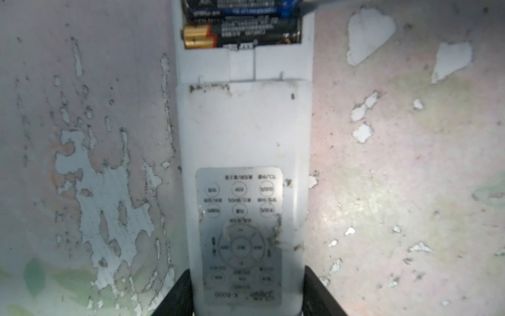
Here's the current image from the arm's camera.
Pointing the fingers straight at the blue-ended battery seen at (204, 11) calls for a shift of 0.014 m to the left and 0.108 m up.
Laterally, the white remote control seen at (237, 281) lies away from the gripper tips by 0.003 m to the left.
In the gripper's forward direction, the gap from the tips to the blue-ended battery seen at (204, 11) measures 0.020 m.
